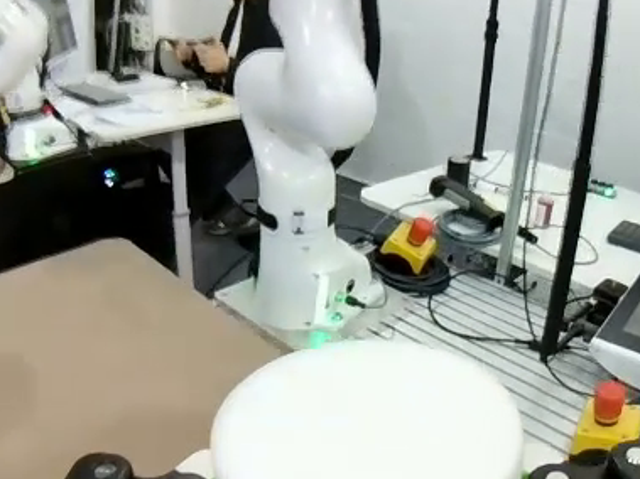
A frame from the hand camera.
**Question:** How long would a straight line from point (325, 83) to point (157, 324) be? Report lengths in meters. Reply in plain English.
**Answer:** Point (325, 83) and point (157, 324) sit about 0.346 m from each other.

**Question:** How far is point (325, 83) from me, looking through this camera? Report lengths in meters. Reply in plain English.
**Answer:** Looking through the camera, point (325, 83) is about 0.719 m away.

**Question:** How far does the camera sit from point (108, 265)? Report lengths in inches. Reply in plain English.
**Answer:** The estimated depth of point (108, 265) from the camera is 32.0 in.

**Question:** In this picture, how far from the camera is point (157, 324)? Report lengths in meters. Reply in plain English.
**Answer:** The z-distance from the camera to point (157, 324) is 0.689 m.

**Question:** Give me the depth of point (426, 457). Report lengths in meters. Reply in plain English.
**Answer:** Point (426, 457) lies at roughly 0.097 m from the camera.

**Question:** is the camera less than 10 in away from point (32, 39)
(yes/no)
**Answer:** no

